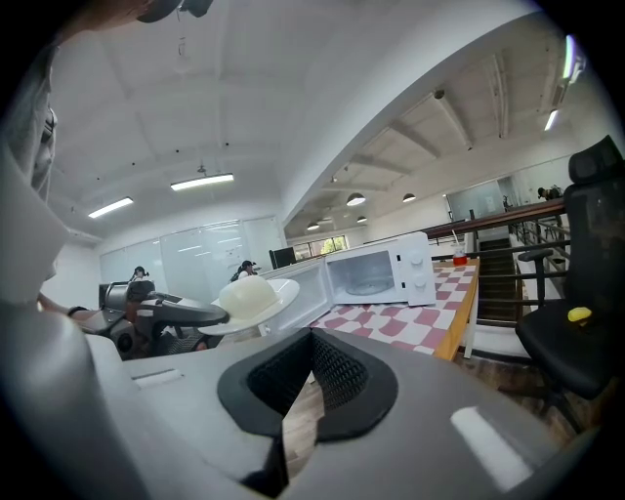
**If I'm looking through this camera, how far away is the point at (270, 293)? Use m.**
0.18

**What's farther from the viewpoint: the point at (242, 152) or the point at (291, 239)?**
point at (291, 239)

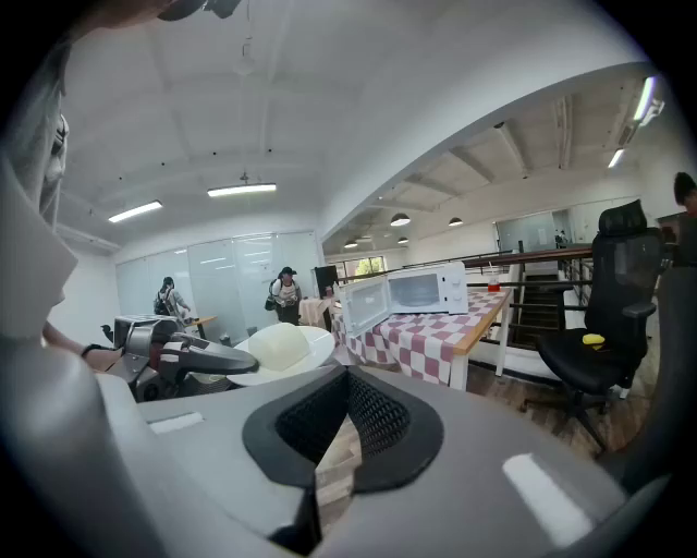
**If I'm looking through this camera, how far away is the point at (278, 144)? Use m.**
2.49

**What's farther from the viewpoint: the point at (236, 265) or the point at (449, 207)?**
point at (449, 207)

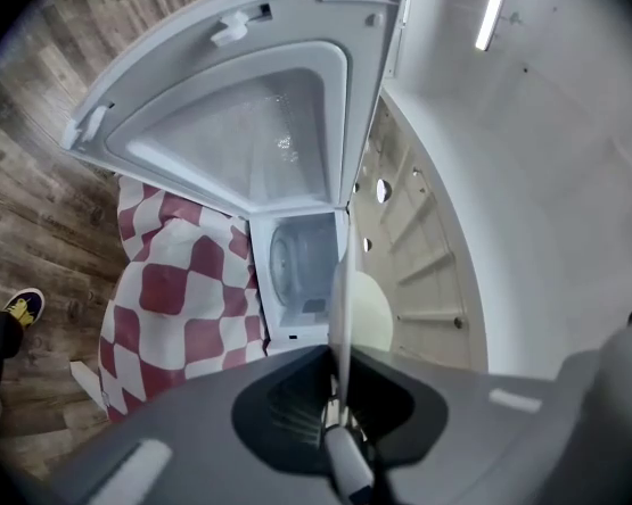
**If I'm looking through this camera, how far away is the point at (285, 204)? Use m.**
0.35

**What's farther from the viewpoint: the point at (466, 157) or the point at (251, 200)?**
point at (466, 157)

